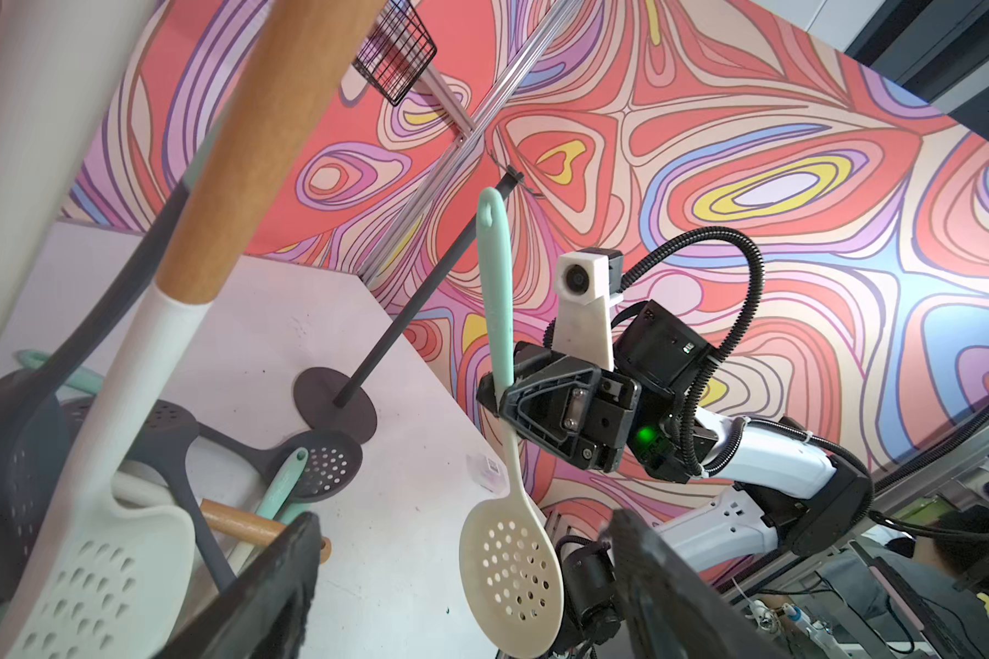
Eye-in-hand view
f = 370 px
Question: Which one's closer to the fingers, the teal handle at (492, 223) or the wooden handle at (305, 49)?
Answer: wooden handle

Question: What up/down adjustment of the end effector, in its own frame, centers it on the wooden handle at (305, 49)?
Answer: up by 0.102 m

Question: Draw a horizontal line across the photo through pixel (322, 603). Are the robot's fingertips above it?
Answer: yes

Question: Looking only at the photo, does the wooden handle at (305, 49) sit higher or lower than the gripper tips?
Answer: higher

